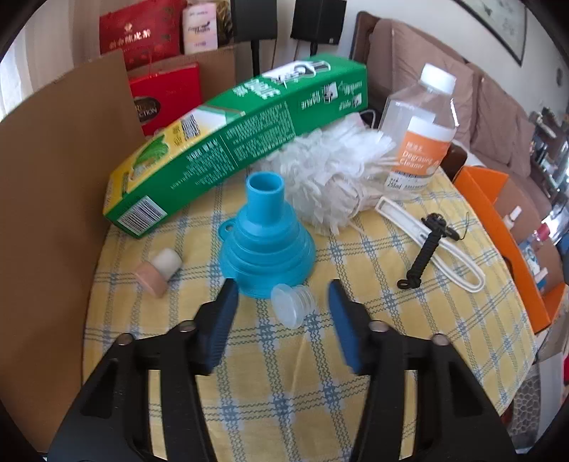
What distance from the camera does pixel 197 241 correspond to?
0.158 metres

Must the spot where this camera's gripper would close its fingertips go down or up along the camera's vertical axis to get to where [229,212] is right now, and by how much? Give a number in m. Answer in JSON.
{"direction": "up", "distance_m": 0.048}

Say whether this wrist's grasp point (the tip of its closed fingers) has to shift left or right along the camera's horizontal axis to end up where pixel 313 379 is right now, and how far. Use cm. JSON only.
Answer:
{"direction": "right", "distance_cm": 1.8}

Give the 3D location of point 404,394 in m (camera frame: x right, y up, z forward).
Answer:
(0.035, -0.047, 0.042)

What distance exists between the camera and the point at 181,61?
1.301 ft

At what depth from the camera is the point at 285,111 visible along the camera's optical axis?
0.453 feet

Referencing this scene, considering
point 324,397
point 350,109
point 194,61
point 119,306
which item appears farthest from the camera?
point 194,61

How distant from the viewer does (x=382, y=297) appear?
0.137m

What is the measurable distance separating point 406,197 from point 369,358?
0.588ft

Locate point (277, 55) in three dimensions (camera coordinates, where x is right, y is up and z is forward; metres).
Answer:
(-0.022, 0.723, 0.705)

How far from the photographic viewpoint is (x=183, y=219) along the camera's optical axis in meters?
0.170

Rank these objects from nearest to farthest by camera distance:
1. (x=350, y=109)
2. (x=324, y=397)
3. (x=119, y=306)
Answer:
1. (x=324, y=397)
2. (x=119, y=306)
3. (x=350, y=109)

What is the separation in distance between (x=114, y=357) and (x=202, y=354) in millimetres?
35

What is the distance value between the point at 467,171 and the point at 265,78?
0.331 metres

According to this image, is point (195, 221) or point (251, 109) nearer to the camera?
point (251, 109)

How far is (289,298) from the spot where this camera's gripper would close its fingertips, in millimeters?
15

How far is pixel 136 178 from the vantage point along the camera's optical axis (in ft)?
0.420

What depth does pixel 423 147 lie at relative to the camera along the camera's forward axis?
0.144 meters

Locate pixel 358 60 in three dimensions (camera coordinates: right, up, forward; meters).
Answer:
(0.338, 0.752, 0.723)

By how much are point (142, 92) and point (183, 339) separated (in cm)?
54.7

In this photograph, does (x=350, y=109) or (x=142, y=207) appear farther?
(x=350, y=109)

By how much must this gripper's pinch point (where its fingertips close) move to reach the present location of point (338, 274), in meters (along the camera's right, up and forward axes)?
(0.039, 0.003, 0.017)

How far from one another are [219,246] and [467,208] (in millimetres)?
286

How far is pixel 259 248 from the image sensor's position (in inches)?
4.48

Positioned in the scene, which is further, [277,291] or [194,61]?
[194,61]

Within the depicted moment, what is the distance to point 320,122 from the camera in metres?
0.157

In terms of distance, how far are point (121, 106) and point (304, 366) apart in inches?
11.07
